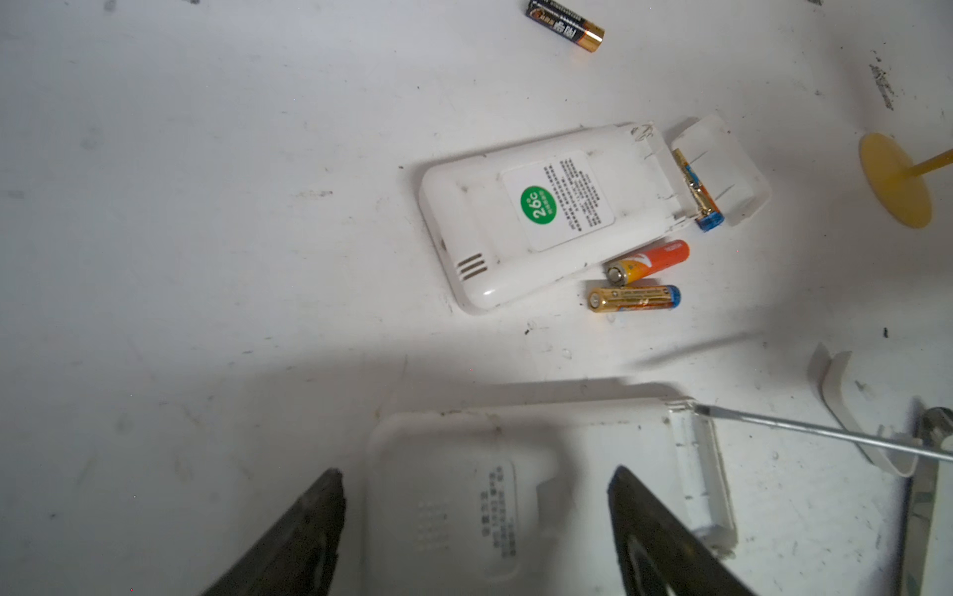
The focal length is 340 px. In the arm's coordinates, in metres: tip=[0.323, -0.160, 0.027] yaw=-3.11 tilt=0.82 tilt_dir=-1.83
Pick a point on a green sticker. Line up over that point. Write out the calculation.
Green sticker: pixel (537, 201)
Where the gripper would land: (465, 480)
Offset right in the image ≈ 0.027 m
Offset up in the image ≈ 0.089 m
Image right, in the arm's axes = (cos(yaw), sin(yaw)) = (cos(-3.11), sin(-3.11)) = (-1.000, -0.032)
Image up, in the arm's axes = (-sin(yaw), cos(yaw)) = (0.032, -1.000)
Move = offset right × image right + offset up × image up = 0.027 × (-1.000, -0.032) + 0.089 × (0.032, -1.000) = (-0.024, -0.090) m
Goal = tip + move = (0.323, -0.160) + (-0.024, -0.090) = (0.299, -0.250) m
Length of the move = √((-0.024)² + (-0.090)²) = 0.093 m
Lined up to begin with (within 0.02 m)? 0.093 ≥ 0.02, so no
